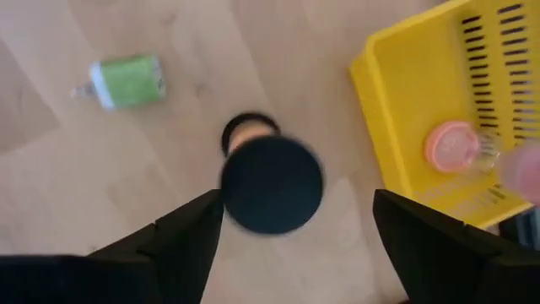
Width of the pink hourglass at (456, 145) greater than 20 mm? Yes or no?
Yes.
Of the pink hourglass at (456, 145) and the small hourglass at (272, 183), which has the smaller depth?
It looks like the small hourglass is nearer.
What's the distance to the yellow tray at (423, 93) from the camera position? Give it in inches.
I'd say 8 in.
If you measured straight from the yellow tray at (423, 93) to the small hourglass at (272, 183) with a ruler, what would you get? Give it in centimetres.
They're about 17 cm apart.
